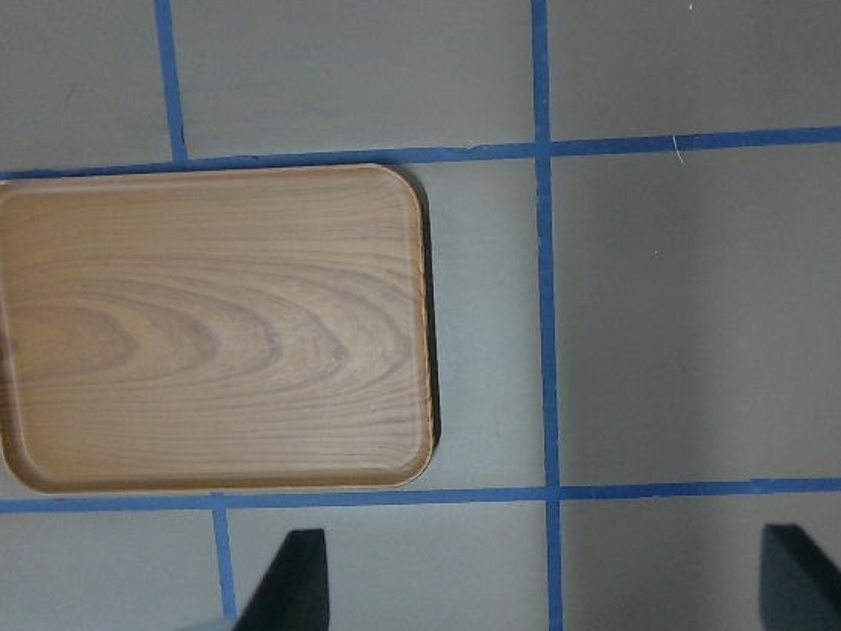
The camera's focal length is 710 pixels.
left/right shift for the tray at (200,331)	8.4 in to the left
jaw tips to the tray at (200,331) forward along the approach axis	13.3 in
